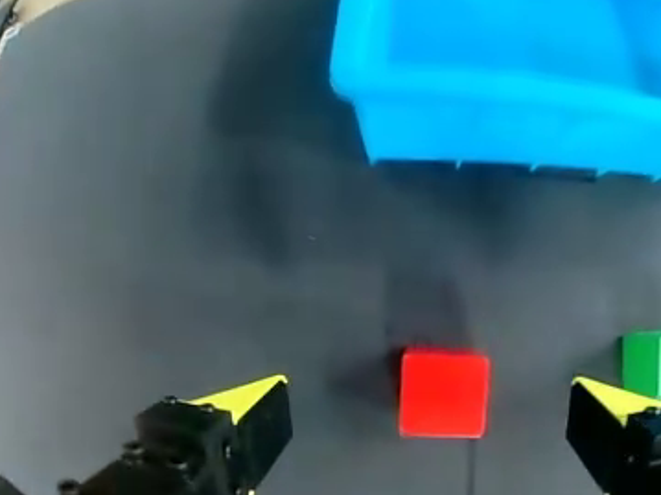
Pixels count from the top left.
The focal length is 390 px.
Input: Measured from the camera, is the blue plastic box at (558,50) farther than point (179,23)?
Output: No
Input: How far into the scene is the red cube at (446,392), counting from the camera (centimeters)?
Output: Approx. 12 centimeters
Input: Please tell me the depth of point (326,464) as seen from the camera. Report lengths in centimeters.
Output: Approx. 15 centimeters
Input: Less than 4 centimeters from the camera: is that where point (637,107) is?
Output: No
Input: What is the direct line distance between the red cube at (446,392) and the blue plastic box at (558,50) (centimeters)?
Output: Approx. 18 centimeters
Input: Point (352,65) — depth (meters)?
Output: Approx. 0.10 meters
